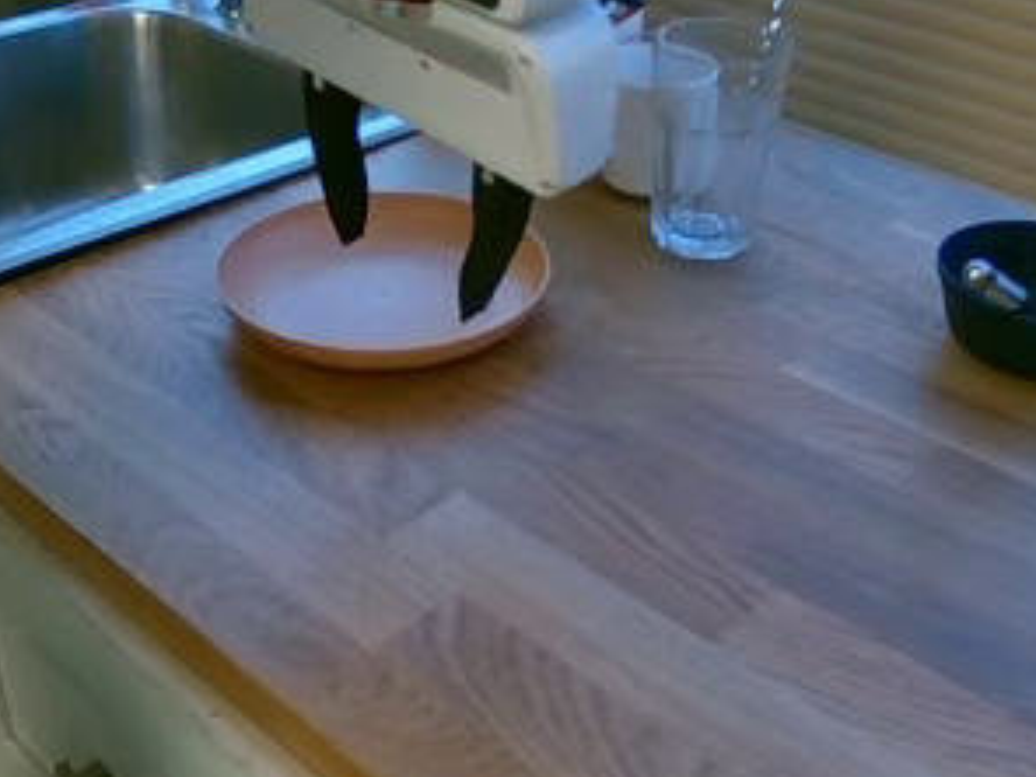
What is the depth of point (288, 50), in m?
0.642
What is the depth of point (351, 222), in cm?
69.4
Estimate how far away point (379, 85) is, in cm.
60.5
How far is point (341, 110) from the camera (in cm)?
64.9
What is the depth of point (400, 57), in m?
0.587
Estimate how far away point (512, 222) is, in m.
0.622
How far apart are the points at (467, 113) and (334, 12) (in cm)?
8.3
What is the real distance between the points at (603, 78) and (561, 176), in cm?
4.2
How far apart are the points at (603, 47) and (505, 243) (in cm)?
11.8
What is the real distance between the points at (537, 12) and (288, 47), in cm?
16.8
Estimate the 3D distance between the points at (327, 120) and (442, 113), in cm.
9.3
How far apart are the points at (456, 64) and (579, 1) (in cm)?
6.2
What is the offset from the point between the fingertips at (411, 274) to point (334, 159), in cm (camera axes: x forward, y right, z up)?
-1.7, -3.7, 5.5
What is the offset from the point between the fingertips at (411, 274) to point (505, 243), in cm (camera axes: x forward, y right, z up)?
-5.4, 4.5, 1.1
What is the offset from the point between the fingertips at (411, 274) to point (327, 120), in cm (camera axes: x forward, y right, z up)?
-2.7, -3.9, 7.2
